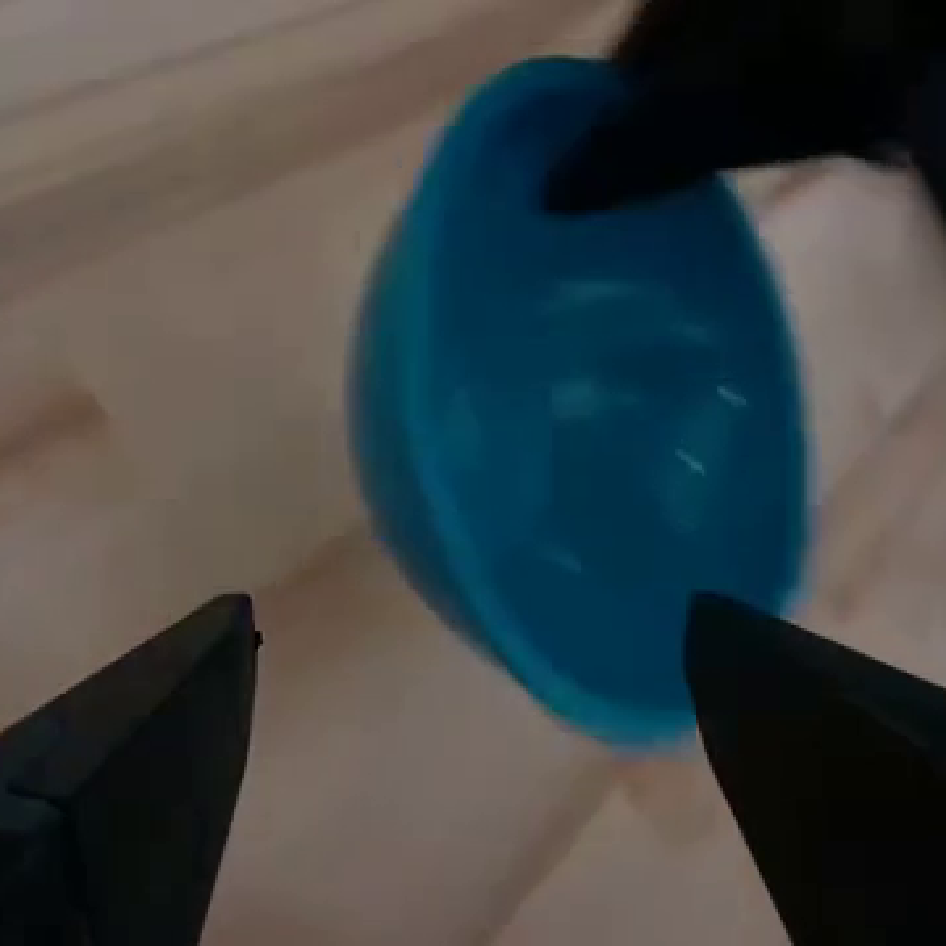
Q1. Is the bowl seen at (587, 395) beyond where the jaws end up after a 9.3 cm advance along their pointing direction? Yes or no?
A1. yes

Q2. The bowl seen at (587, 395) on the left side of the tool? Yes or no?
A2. no

